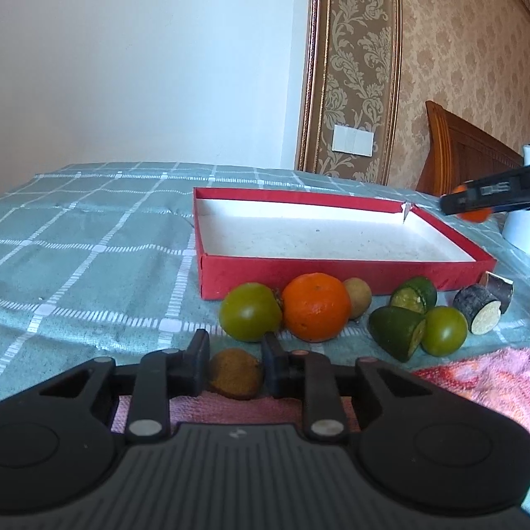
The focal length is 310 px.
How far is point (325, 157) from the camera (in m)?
0.934
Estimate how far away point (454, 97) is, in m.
1.043
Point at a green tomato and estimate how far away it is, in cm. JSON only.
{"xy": [250, 312], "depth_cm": 16.5}
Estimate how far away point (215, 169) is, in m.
0.652
